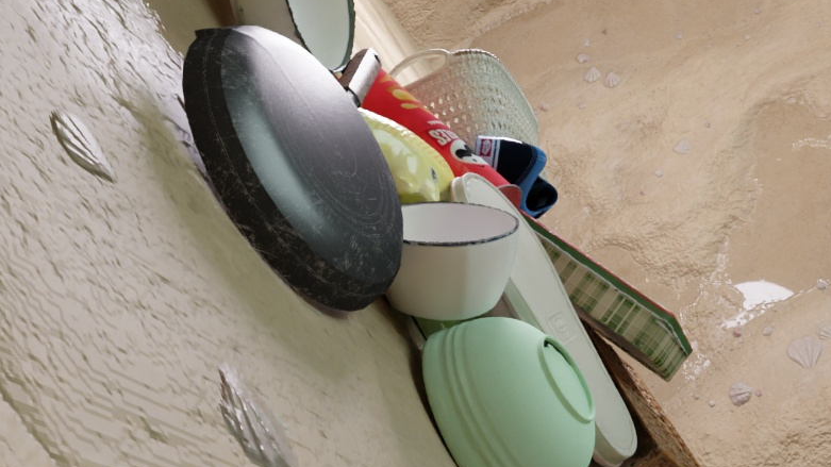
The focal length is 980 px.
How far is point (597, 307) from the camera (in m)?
0.941
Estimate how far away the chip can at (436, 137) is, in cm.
99.5
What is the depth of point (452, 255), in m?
0.711
